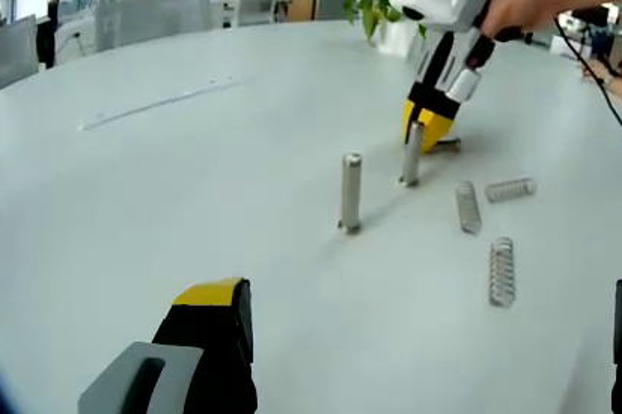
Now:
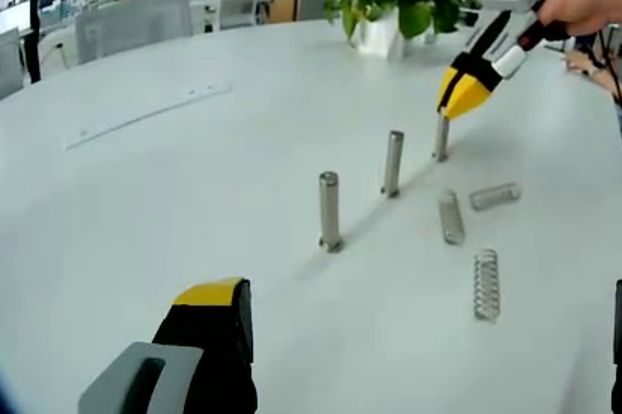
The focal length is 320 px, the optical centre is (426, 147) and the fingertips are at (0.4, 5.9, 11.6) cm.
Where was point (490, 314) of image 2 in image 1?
[505, 300]
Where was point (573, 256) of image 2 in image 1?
[585, 250]
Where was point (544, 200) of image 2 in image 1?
[559, 196]
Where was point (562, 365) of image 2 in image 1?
[567, 356]
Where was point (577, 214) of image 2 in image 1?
[590, 211]
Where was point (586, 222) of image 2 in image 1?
[599, 218]
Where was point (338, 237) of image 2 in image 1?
[357, 220]
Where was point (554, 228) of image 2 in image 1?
[568, 222]
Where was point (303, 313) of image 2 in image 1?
[318, 295]
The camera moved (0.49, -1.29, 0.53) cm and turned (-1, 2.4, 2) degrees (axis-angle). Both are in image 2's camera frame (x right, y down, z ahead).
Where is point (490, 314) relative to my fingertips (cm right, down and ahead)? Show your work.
Match in image 1: (505, 300)
Lens distortion: too large to triangulate
Depth ~ 17.7 cm
Right of the camera ~ 4.0 cm
Down from the camera ~ 10.4 cm
Offset = (right, down, depth) - fingertips = (4.0, 10.4, 17.7) - (0.4, 5.9, 11.6) = (3.6, 4.5, 6.1) cm
Between the fingers? no
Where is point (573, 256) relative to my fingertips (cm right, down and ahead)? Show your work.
Match in image 1: (585, 250)
Lens distortion: too large to triangulate
Depth ~ 23.6 cm
Right of the camera ~ 12.3 cm
Down from the camera ~ 9.1 cm
Offset = (right, down, depth) - fingertips = (12.3, 9.1, 23.6) - (0.4, 5.9, 11.6) = (11.9, 3.2, 12.0) cm
Between the fingers? no
